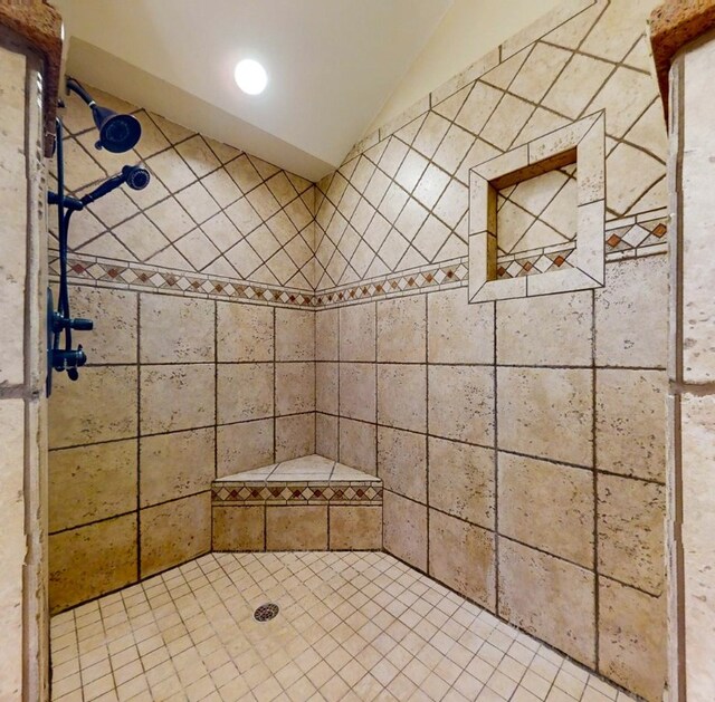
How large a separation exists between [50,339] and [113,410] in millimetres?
462

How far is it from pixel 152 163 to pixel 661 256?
81.1 inches

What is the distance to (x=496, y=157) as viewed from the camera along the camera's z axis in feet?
4.51

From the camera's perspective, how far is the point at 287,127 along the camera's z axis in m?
1.80

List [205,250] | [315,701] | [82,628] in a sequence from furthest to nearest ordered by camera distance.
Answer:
[205,250]
[82,628]
[315,701]

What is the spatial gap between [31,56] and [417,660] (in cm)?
172

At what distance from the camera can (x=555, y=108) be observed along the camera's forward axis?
123cm

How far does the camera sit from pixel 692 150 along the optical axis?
0.40 meters

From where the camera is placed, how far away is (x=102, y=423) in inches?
57.6

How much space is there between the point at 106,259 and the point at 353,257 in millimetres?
1181

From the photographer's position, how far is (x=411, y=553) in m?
1.65

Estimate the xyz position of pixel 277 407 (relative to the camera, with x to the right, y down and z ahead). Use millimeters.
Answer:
(-473, 338, 2035)

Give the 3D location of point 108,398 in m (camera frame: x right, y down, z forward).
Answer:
(-1.07, 0.21, 1.48)

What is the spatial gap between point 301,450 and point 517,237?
1.65 meters

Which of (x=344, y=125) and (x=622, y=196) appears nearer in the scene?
(x=622, y=196)

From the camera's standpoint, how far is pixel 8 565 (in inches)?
16.0

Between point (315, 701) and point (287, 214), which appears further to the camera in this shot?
point (287, 214)

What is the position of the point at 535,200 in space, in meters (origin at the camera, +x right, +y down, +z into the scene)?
(0.69, -0.59, 1.34)

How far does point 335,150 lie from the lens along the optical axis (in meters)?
2.00

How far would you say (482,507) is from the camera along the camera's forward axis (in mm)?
1401

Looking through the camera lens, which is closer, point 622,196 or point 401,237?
point 622,196

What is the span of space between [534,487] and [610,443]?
30 centimetres

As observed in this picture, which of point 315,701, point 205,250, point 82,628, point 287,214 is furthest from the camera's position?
point 287,214
